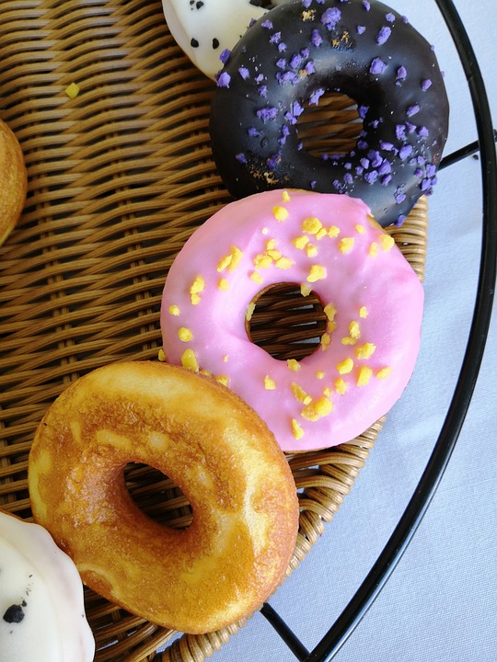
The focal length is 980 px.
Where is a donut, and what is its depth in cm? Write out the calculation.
Position in the image: (196, 464)
Edge pixels: (63, 393), (268, 595)
Span in pixels = sqrt((268 - 63)^2 + (595 - 393)^2) = 288 px
Physical span: about 8.5 cm
Distance from the camera = focal length * physical span / span in pixels = 980 * 8.5 / 288 = 28.9 cm
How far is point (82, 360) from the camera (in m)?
0.34
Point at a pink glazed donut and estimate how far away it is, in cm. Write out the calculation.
Position in the image: (319, 268)
Edge pixels: (198, 228), (398, 395)
Span in pixels = sqrt((398 - 198)^2 + (395 - 228)^2) = 261 px
Physical span: about 8.2 cm
Distance from the camera = focal length * physical span / span in pixels = 980 * 8.2 / 261 = 30.8 cm
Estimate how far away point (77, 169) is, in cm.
35.6
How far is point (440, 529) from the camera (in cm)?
39.7
